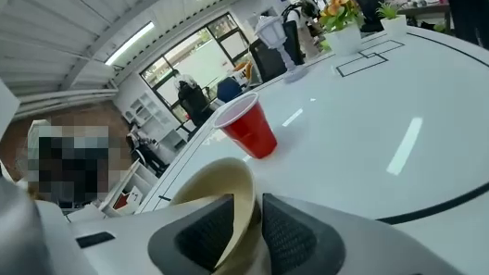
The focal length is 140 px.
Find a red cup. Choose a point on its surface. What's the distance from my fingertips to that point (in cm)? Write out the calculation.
Where the fingertips would meet: pixel (237, 192), depth ≈ 10.7 cm
Red cup: pixel (243, 120), depth ≈ 15.8 cm
Ahead = object depth − fingertip depth = 15.8 − 10.7 = 5.1 cm
Right of the fingertips ≈ 0.3 cm
Down from the fingertips ≈ -6.0 cm
Distance = √(ahead² + right² + down²) = √(5.1² + 0.3² + (-6.0)²) = 7.9 cm
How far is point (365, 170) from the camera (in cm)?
9.8
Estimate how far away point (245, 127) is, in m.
0.16
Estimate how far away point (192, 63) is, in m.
3.66
